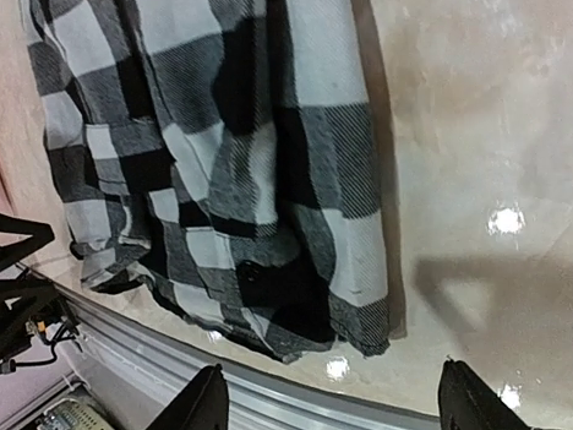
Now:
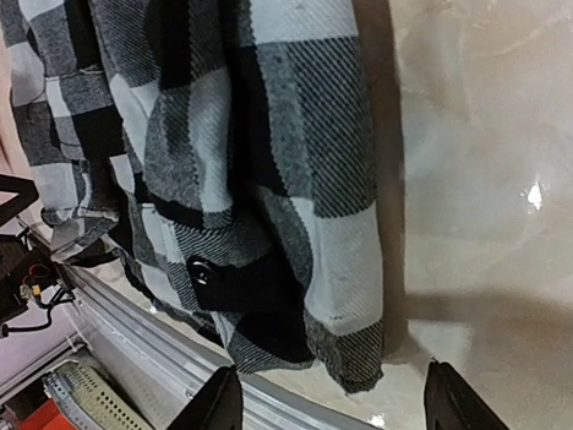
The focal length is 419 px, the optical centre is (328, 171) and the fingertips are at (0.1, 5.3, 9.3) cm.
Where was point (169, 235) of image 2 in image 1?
[223, 247]
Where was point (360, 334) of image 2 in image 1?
[374, 306]
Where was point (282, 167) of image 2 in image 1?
[317, 188]
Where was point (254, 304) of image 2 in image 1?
[286, 298]
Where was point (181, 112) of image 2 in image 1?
[245, 152]
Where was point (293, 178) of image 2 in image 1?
[325, 195]
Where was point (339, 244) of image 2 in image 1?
[359, 237]
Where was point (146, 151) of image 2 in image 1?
[211, 182]
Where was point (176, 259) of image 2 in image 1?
[227, 265]
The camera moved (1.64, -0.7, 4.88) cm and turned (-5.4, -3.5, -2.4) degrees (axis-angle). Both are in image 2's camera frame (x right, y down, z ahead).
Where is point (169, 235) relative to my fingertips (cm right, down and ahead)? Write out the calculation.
Same point in image 1: (223, 247)
Lens distortion: small
Corrected for the turn = (223, 247) rotated by (5.4, 3.5, 2.4) degrees = (249, 202)
Disparity in x = 249 − 169 = 80 px
Pixels from centre = 249 − 328 = -79 px
Depth = (focal length × move right − pixels from centre × move ahead) ÷ disparity = (419 × 1.64 − (-79) × 4.88) ÷ 80 = (687.16 − (-385.52)) ÷ 80 = 1072.68 ÷ 80 = 13.4 cm
Right of the camera ≈ -5.4 cm
Down from the camera ≈ 2.2 cm
From the fingertips = (right, down, depth) − fingertips = (-5.4, 2.2, 13.4) − (0.1, 5.3, 9.3) = (-5.5, -3.1, 4.1) cm
Between the fingers? no
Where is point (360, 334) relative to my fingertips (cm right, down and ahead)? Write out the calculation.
Same point in image 1: (374, 306)
Lens distortion: small
Corrected for the turn = (374, 306) rotated by (5.4, 3.5, 2.4) degrees = (394, 267)
Disparity in y = 267 − 334 = -67 px
Pixels from centre = 267 − 171 = 96 px
Depth = (focal length × move down − pixels from centre × move ahead) ÷ disparity = (419 × (-0.7) − 96 × 4.88) ÷ (-67) = (-293.3 − 468.48) ÷ (-67) = -761.78 ÷ (-67) = 11.4 cm
Right of the camera ≈ 0.9 cm
Down from the camera ≈ 4.7 cm
From the fingertips = (right, down, depth) − fingertips = (0.9, 4.7, 11.4) − (0.1, 5.3, 9.3) = (0.8, -0.6, 2.1) cm
Between the fingers? no
